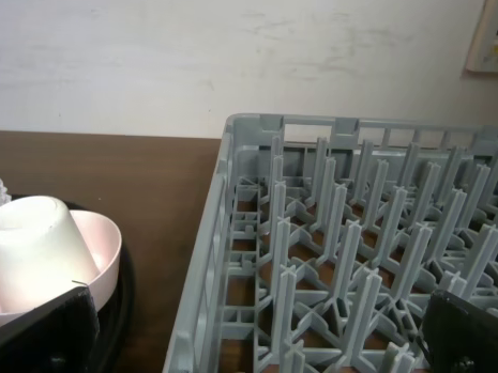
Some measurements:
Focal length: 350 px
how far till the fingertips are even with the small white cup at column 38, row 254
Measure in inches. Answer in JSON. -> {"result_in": 5.6}
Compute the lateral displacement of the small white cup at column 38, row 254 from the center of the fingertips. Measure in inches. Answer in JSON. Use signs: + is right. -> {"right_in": -6.7}
